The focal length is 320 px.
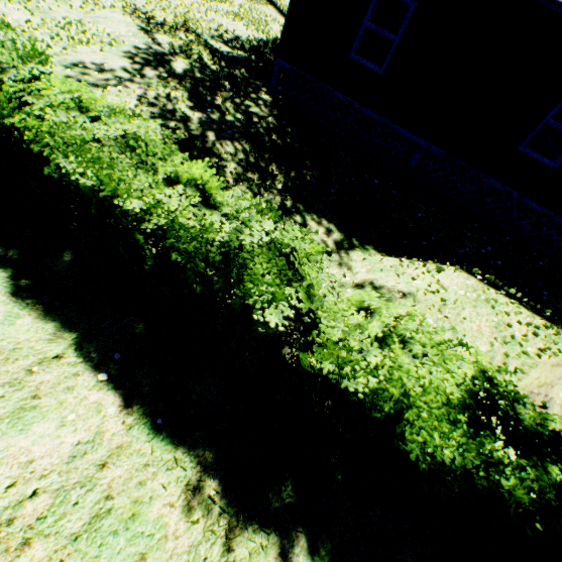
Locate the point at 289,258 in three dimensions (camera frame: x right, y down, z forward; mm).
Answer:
(96, -256, 3548)

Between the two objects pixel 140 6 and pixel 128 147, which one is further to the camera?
pixel 140 6

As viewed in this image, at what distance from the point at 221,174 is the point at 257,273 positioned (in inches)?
174

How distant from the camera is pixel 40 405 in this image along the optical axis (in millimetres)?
3325

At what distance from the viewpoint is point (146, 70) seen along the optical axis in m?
8.62

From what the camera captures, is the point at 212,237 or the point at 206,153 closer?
the point at 212,237

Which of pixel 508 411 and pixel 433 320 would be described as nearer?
pixel 508 411

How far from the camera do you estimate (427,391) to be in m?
2.82

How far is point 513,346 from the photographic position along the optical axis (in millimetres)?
5474

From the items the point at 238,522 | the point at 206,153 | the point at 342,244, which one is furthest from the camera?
the point at 206,153

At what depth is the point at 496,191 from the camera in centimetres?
879

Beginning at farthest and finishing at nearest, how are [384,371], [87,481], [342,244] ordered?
1. [342,244]
2. [87,481]
3. [384,371]

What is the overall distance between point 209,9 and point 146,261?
15.7m

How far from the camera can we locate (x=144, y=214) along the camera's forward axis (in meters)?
3.30

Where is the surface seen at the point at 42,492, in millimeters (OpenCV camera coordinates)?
(-1940, 1721, 2774)

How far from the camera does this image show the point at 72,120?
3995 millimetres

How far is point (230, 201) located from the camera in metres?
3.57

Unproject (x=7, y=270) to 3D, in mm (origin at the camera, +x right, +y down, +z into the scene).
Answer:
(-3357, -140, 4083)

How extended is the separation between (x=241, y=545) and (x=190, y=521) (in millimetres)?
542

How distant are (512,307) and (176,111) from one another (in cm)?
858

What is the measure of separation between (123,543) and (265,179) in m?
6.31

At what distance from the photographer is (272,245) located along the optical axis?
3.45m

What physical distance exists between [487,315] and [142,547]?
597cm
